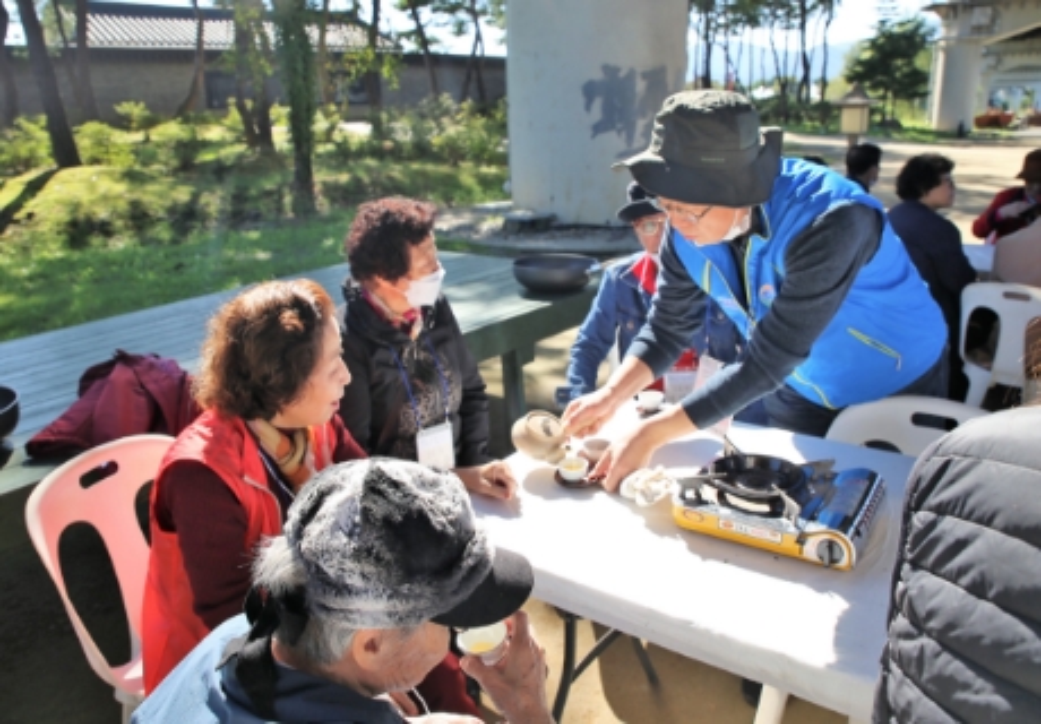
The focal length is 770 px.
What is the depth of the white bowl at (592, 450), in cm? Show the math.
Edge pixels: (609, 440), (591, 465)
Actual size: about 7.5 cm
Size in pixels = sqrt((609 - 591)^2 + (465 - 440)^2) = 31 px
Distance = focal length * actual size / size in pixels = 770 * 7.5 / 31 = 186.3 cm
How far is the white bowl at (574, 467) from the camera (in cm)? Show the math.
Edge pixels: (556, 467), (588, 467)
Actual size: about 7.7 cm
Size in pixels = 588 - 556 = 32 px
Distance = focal length * actual size / size in pixels = 770 * 7.7 / 32 = 185.3 cm
